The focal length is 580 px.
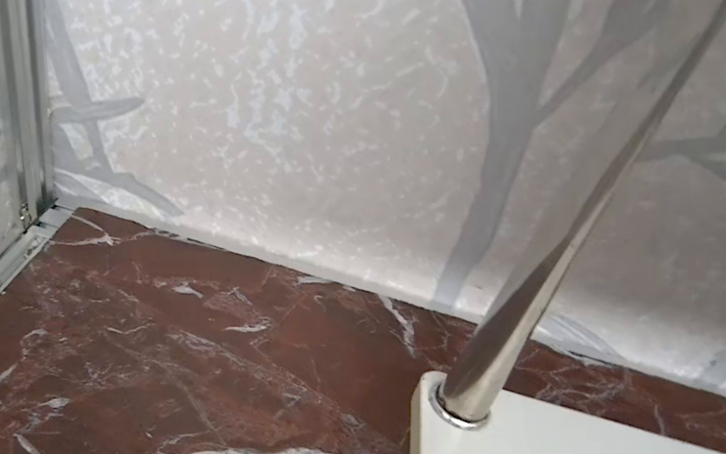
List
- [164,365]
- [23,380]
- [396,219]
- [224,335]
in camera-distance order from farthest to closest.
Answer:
1. [396,219]
2. [224,335]
3. [164,365]
4. [23,380]

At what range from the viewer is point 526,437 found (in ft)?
1.087

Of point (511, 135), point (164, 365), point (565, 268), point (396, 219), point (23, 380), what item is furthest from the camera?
point (396, 219)

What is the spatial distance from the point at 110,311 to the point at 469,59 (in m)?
0.302

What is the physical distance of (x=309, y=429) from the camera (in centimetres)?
37.4

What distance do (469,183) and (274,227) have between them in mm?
159

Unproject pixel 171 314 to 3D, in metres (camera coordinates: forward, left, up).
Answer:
(0.419, 0.141, -0.060)

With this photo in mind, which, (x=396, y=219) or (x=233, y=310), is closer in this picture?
(x=233, y=310)

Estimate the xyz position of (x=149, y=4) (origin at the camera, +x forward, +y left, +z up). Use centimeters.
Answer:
(44.9, 16.5, 16.2)

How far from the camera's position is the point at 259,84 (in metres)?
0.475

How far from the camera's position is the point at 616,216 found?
0.505m

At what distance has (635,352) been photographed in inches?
21.77

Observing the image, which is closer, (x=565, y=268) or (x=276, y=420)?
(x=565, y=268)

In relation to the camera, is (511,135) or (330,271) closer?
(511,135)

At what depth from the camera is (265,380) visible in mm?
397

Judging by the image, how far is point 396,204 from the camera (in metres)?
0.514

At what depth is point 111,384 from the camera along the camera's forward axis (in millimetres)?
352

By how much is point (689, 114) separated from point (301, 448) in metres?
0.322

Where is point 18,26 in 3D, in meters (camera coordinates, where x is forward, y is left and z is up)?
(0.436, 0.273, 0.155)

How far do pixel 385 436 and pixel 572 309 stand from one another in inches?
8.67

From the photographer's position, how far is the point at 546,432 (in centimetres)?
33.9

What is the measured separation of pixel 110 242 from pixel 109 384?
0.491 ft
